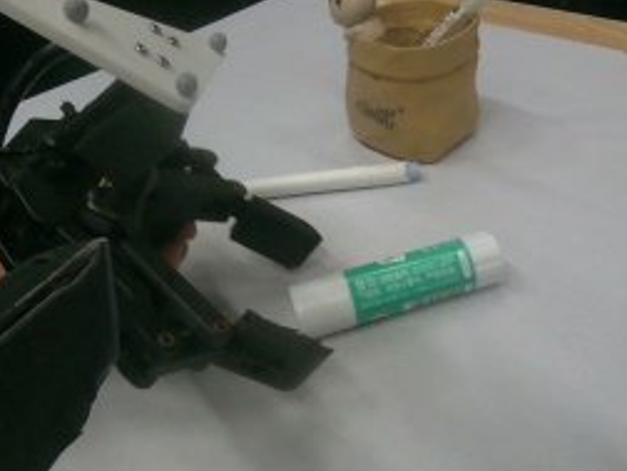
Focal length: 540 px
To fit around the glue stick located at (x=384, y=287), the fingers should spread 2.4 cm.
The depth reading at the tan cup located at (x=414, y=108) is 31.1 cm.
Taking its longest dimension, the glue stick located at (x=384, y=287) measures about 9.4 cm.
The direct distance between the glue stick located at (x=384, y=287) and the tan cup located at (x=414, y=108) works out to 12.3 cm.
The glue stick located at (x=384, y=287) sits 23.6 cm from the camera.
